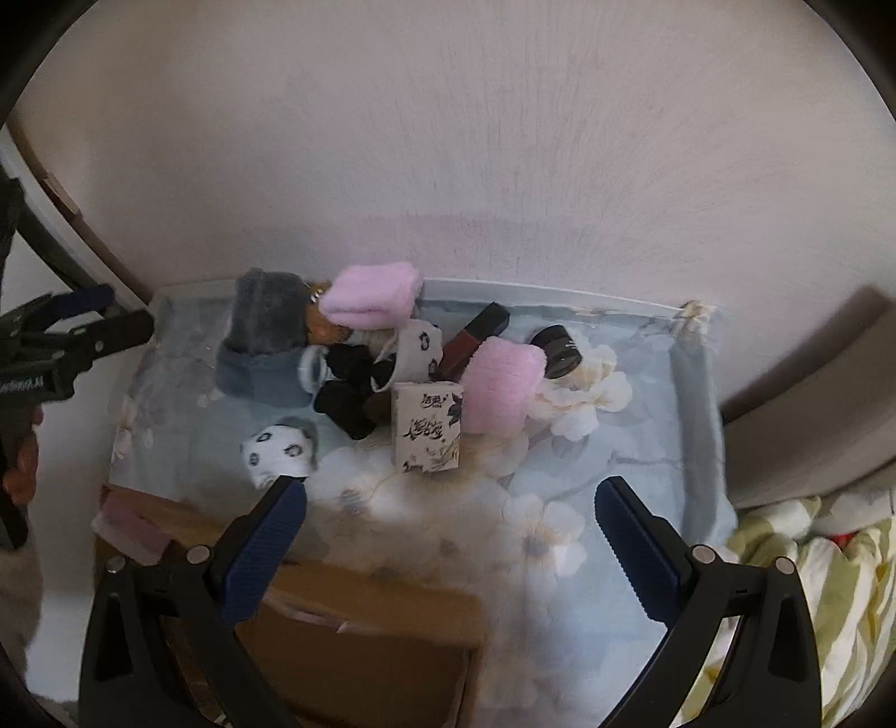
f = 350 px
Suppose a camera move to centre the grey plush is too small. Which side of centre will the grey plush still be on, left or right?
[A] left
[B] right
[A]
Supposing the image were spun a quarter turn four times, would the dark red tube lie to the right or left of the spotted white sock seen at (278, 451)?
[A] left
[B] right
[B]
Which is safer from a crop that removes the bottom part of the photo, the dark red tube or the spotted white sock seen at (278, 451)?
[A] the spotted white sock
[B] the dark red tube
[B]
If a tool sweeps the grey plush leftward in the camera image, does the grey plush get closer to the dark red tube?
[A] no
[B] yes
[A]
